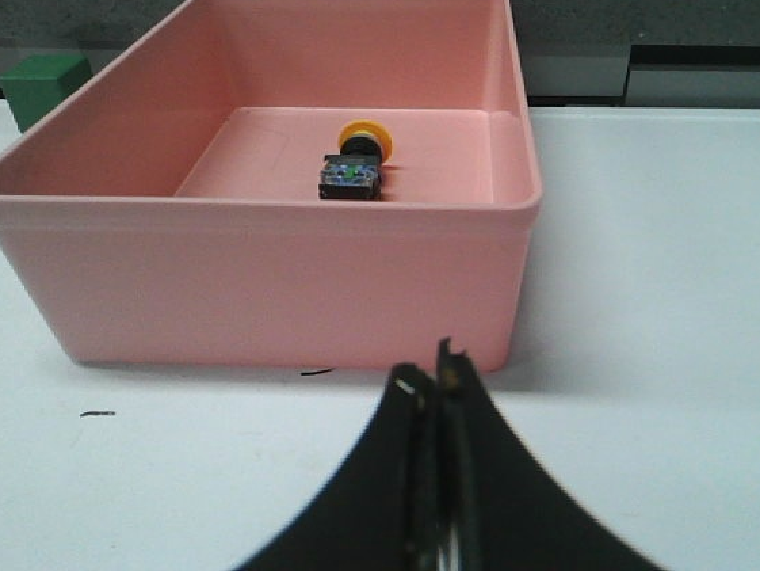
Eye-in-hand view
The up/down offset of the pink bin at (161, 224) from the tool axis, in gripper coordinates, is 22 mm down.
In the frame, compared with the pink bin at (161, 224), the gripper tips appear lower.
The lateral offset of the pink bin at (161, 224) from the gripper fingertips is 109 mm to the left.
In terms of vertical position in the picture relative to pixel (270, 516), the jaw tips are further up.
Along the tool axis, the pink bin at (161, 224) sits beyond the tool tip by 156 mm.
